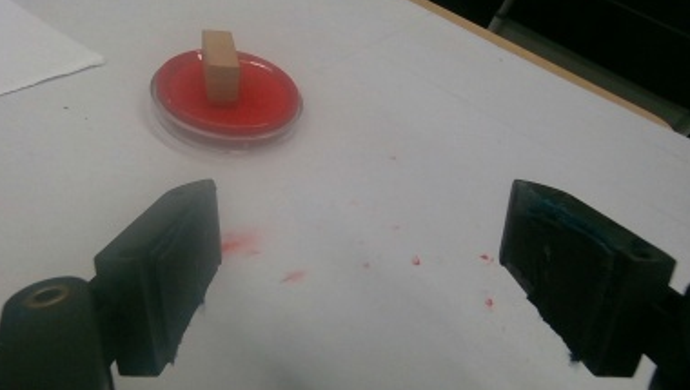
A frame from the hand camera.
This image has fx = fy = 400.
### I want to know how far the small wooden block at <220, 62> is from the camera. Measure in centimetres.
18.2 centimetres from the camera.

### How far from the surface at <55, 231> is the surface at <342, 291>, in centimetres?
11.2 centimetres or so.

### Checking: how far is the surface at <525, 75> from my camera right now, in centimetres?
It's 38.1 centimetres away.

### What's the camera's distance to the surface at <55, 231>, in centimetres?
Around 14.3 centimetres.

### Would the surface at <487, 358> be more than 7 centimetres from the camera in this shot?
Yes.

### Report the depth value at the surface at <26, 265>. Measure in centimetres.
Close to 13.2 centimetres.

